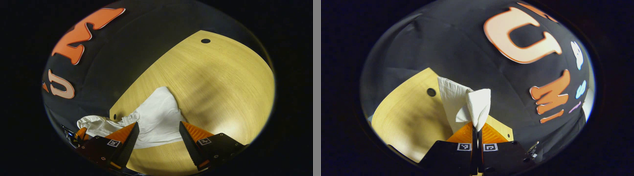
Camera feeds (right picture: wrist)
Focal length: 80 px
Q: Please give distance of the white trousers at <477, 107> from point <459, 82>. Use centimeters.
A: Roughly 40.4 centimeters.
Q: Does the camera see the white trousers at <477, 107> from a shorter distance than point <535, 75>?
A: Yes.
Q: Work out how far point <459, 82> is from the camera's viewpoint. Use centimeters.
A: Roughly 49.0 centimeters.
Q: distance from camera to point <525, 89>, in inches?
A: Roughly 16.9 inches.
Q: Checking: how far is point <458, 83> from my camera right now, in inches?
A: Roughly 19.5 inches.
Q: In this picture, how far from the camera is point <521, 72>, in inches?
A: Roughly 14.5 inches.
